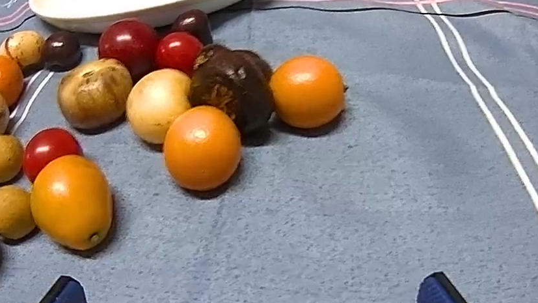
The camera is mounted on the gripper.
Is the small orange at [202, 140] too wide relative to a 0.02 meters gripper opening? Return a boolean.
True
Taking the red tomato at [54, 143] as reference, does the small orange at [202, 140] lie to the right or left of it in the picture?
right
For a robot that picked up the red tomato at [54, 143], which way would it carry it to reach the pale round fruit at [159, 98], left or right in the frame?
right
